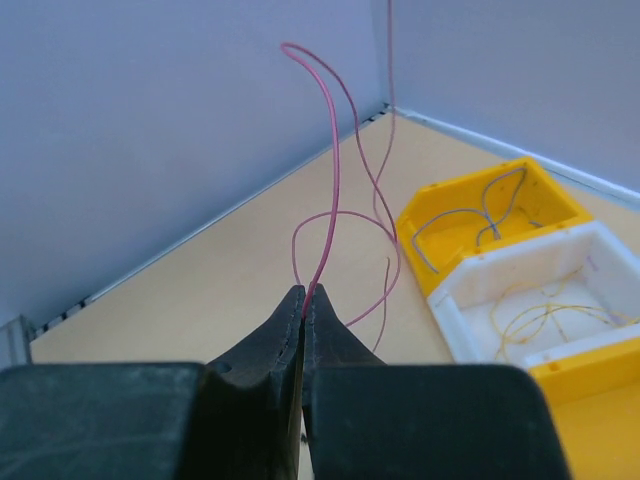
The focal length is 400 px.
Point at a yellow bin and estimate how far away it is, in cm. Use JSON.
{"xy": [543, 209], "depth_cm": 45.5}
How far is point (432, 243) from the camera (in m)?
0.509
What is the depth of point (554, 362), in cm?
30.6
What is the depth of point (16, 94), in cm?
45.7
